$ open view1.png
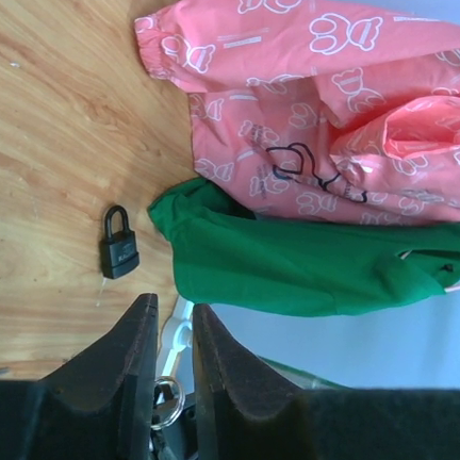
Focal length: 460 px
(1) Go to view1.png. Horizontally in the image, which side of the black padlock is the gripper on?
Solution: Right
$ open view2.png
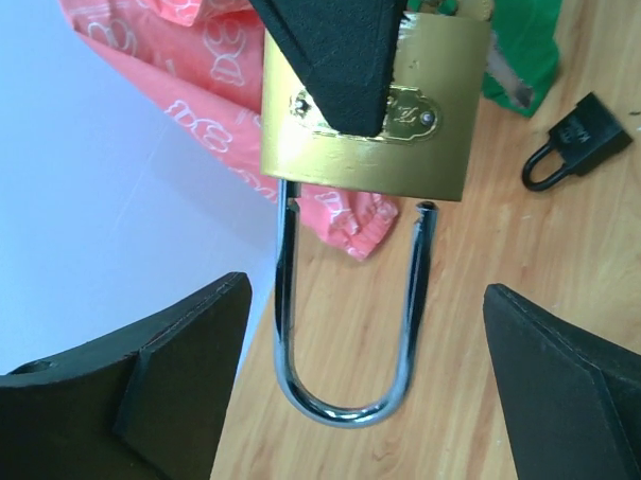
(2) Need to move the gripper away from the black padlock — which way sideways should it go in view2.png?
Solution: Left
